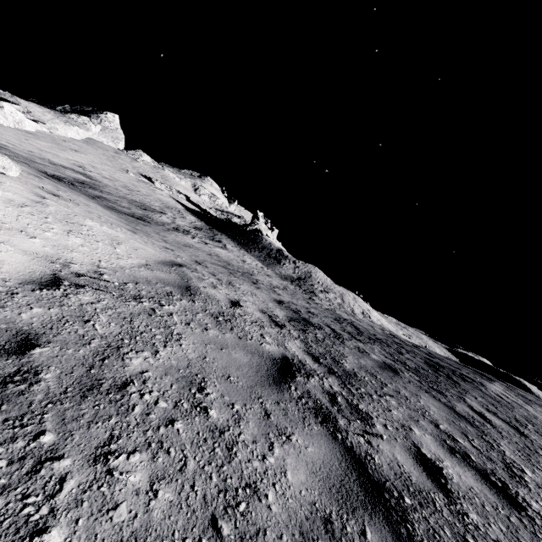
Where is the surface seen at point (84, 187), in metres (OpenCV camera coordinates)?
(-11.84, -5.29, 17.19)

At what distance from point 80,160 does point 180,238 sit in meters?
17.4

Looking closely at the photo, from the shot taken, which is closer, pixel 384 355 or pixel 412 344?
pixel 384 355

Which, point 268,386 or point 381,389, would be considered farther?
point 381,389

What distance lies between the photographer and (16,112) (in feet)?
75.5

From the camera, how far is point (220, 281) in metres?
7.47

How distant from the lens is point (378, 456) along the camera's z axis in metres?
2.78

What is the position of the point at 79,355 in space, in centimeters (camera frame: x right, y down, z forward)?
(-161, 71, 227)

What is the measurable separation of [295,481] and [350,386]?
2.58 meters

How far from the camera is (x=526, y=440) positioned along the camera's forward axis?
18.4 feet

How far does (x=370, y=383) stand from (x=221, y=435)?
3.63m

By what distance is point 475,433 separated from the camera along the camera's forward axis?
183 inches

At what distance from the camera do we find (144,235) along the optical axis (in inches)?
360

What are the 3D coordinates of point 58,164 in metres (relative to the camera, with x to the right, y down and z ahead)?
(-15.61, -7.82, 19.94)

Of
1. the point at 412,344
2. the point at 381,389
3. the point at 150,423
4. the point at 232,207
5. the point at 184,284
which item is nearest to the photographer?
the point at 150,423

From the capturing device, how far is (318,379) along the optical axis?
13.2 feet

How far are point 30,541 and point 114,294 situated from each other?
2.64 metres

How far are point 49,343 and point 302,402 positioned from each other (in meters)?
2.54

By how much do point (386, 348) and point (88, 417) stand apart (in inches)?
393

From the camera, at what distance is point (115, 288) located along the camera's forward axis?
383 centimetres

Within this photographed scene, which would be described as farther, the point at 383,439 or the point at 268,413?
the point at 383,439

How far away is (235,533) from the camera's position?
4.91 ft

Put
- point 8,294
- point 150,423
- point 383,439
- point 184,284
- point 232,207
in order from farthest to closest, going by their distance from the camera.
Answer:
point 232,207 → point 184,284 → point 383,439 → point 8,294 → point 150,423
